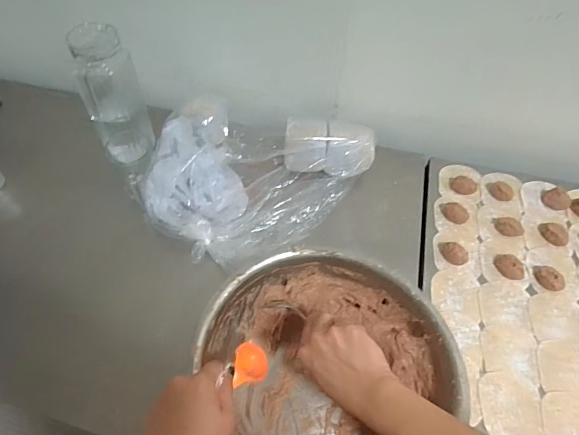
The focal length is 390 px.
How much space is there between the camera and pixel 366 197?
0.729 meters

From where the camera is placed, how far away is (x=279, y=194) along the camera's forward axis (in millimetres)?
648

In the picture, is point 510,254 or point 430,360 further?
point 510,254

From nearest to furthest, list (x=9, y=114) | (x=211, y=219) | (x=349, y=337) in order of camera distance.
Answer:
(x=349, y=337), (x=211, y=219), (x=9, y=114)

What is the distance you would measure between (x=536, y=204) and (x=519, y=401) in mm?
342

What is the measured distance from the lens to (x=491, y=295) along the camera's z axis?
610 mm

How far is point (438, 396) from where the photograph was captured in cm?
43.8

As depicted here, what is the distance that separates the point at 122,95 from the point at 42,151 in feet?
1.672

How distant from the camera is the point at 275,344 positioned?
53.9 centimetres

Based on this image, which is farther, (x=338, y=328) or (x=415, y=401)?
(x=338, y=328)

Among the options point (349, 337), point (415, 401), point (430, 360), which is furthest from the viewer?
point (430, 360)

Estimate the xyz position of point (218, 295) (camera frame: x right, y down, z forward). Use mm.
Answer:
(-88, 95, 465)

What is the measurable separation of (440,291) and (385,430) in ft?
0.999

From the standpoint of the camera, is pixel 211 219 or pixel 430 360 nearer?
pixel 430 360

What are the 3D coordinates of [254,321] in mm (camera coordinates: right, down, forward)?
(-50, 146, 539)

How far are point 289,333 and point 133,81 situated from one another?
0.481 m

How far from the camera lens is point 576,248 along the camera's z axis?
66.1cm

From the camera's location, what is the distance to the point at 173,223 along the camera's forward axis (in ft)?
2.022

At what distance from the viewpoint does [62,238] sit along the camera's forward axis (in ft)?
3.424

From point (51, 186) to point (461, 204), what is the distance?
3.252 ft

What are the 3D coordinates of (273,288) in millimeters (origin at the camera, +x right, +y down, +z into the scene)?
(-23, 97, 527)

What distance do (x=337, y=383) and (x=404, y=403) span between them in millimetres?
62

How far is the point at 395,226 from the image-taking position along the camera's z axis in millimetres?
691
